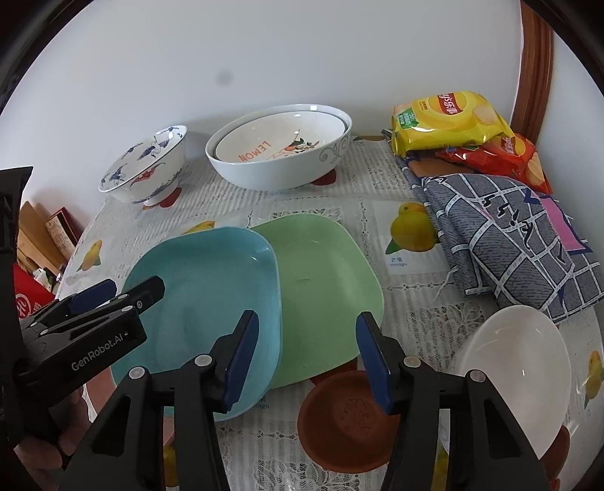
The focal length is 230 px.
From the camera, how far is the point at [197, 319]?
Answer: 6.4 in
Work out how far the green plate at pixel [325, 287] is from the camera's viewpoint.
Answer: 8.0 in
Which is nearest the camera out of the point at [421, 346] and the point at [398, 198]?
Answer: the point at [421, 346]
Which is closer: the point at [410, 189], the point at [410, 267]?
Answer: the point at [410, 267]
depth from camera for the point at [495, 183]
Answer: 7.7 in
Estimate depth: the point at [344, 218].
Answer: 9.6 in
